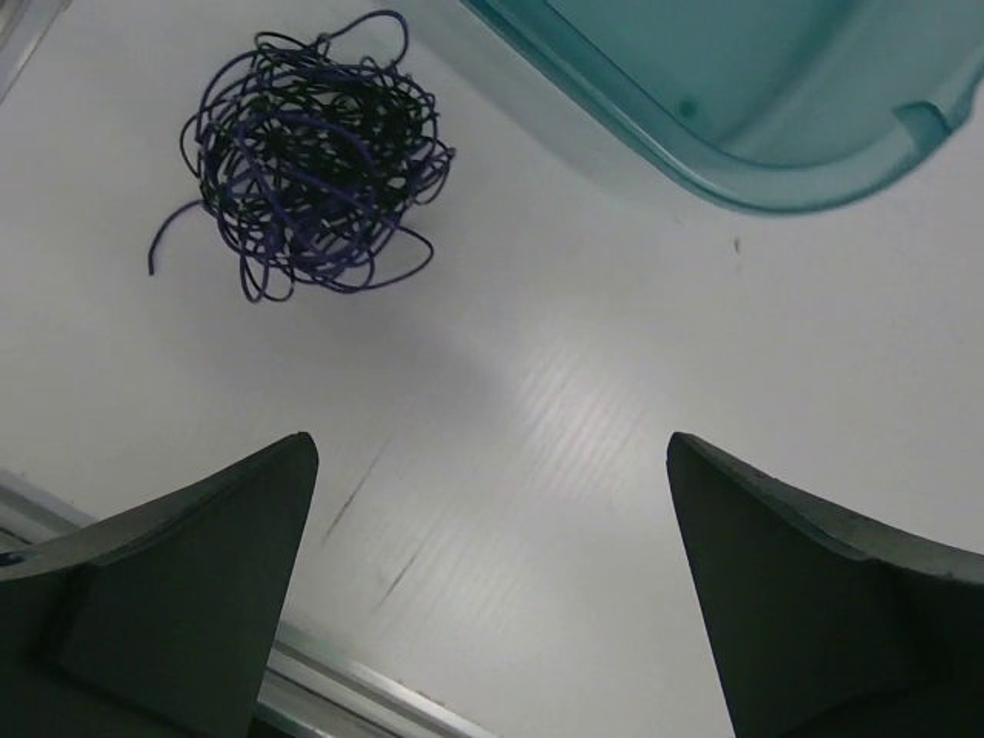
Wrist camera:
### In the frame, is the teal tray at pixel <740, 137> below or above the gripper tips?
Above.

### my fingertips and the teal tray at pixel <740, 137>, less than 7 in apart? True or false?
False.

